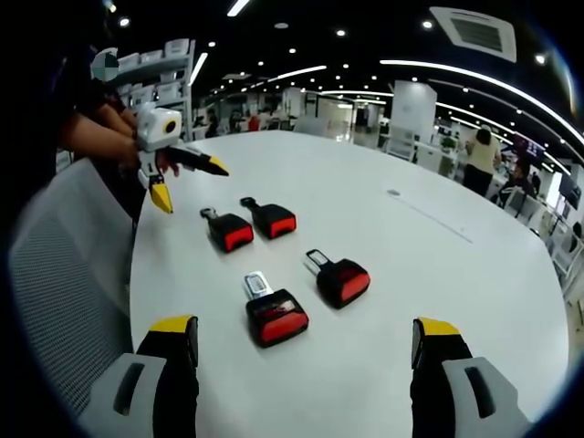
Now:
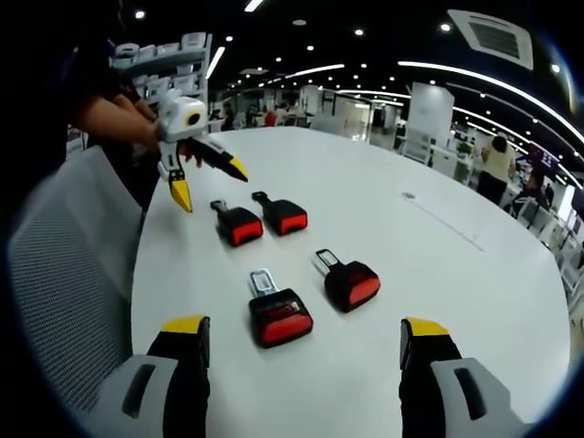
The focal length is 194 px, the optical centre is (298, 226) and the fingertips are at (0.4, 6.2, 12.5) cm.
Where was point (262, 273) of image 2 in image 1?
[256, 276]
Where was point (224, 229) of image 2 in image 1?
[216, 236]
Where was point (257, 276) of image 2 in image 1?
[251, 279]
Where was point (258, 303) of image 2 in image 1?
[254, 305]
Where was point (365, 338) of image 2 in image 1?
[359, 332]
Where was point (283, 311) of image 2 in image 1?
[279, 311]
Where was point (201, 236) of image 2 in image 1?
[193, 244]
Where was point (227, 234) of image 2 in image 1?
[219, 240]
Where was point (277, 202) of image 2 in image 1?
[266, 206]
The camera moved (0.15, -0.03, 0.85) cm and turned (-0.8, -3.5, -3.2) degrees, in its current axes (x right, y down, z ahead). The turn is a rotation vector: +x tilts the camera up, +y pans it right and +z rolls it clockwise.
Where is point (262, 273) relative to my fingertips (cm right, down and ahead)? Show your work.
Same point in image 1: (256, 276)
Lens distortion: small
Without the rotation = (256, 276) rotated by (0.8, 3.5, 3.2) degrees = (266, 271)
Disparity in x = 266 - 262 = 4 px, too small to triangulate
Depth by eye ~ 22.2 cm
Right of the camera ~ -4.3 cm
Down from the camera ~ 5.5 cm
Offset = (right, down, depth) - fingertips = (-4.3, 5.5, 22.2) - (0.4, 6.2, 12.5) = (-4.7, -0.7, 9.7) cm
Between the fingers? no
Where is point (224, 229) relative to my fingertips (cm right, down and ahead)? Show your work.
Same point in image 1: (216, 236)
Lens distortion: small
Without the rotation = (216, 236) rotated by (0.8, 3.5, 3.2) degrees = (229, 229)
Disparity in x = 229 - 224 = 5 px, too small to triangulate
Depth by eye ~ 26.3 cm
Right of the camera ~ -10.5 cm
Down from the camera ~ 0.4 cm
Offset = (right, down, depth) - fingertips = (-10.5, 0.4, 26.3) - (0.4, 6.2, 12.5) = (-10.9, -5.8, 13.8) cm
Between the fingers? no
